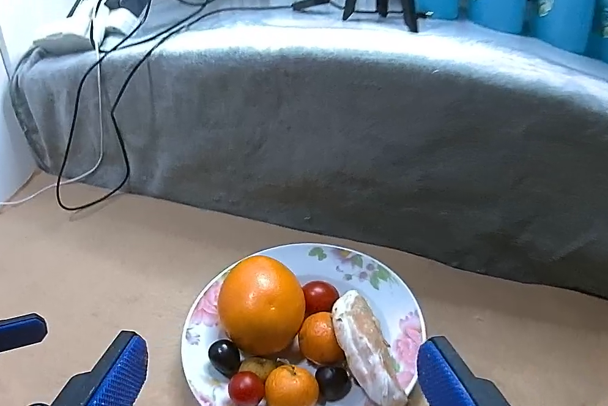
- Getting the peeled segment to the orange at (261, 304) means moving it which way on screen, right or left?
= left
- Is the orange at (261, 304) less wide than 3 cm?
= No.
